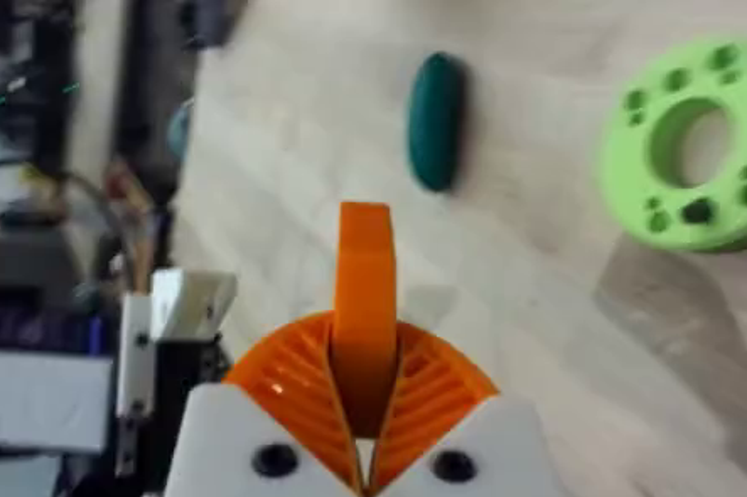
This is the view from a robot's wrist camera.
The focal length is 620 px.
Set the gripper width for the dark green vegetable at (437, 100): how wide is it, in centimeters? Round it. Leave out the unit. 3
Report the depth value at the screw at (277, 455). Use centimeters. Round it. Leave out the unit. 12
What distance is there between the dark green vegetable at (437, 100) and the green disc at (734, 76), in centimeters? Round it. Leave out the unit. 18
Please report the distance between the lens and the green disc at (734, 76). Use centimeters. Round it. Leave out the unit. 25
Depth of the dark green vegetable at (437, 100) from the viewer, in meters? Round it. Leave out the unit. 0.39
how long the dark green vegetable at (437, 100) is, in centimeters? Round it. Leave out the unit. 8
